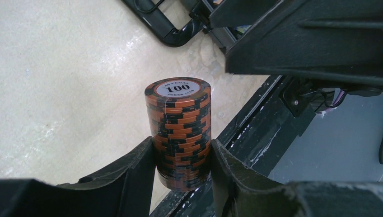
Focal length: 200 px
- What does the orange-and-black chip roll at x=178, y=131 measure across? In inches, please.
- 1.4 inches
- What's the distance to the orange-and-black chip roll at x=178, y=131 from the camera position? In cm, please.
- 10.7 centimetres
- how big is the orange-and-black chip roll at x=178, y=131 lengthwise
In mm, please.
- 74 millimetres
